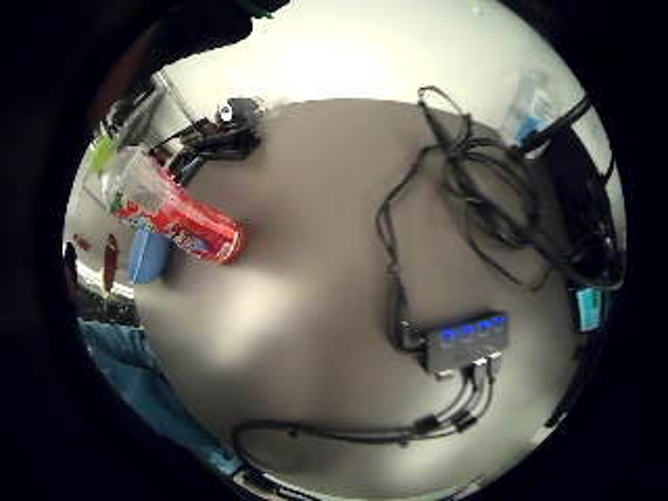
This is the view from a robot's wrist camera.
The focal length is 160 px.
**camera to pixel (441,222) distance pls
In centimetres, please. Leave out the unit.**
15.2

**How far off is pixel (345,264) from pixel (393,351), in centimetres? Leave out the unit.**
9.4

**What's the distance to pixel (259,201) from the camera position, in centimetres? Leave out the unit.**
20.7

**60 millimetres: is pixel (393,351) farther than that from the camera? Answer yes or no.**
yes

